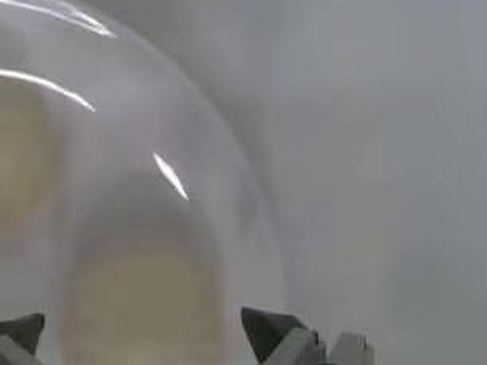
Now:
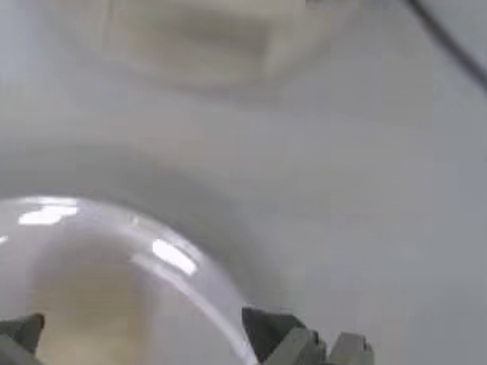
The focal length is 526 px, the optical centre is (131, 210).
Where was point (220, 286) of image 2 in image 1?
[133, 55]
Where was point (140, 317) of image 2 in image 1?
[42, 125]
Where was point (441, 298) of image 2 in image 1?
[401, 30]
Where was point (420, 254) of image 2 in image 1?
out of view
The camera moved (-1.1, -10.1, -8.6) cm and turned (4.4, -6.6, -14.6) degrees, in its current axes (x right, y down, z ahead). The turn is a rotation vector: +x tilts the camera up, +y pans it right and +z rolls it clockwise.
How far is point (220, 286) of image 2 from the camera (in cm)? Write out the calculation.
Same point in image 1: (133, 55)
Lens distortion: small
Corrected for the turn = (133, 55) rotated by (-4.4, 6.6, 14.6) degrees = (226, 109)
Parallax in y = 109 − 286 = -177 px
Pixels from centre = 109 − 210 = -101 px
Depth = (focal length × move down − pixels from centre × move ahead) / parallax = (526 × (-10.1) − (-101) × (-8.6)) / (-177) = (-5312.6 − 868.6) / (-177) = -6181.2 / (-177) = 34.9 cm
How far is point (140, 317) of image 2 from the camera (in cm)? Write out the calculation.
Same point in image 1: (42, 125)
Lens distortion: small
Corrected for the turn = (42, 125) rotated by (-4.4, 6.6, 14.6) degrees = (122, 155)
Parallax in y = 155 − 317 = -162 px
Pixels from centre = 155 − 210 = -55 px
Depth = (focal length × move down − pixels from centre × move ahead) / parallax = (526 × (-10.1) − (-55) × (-8.6)) / (-162) = (-5312.6 − 473) / (-162) = -5785.6 / (-162) = 35.7 cm
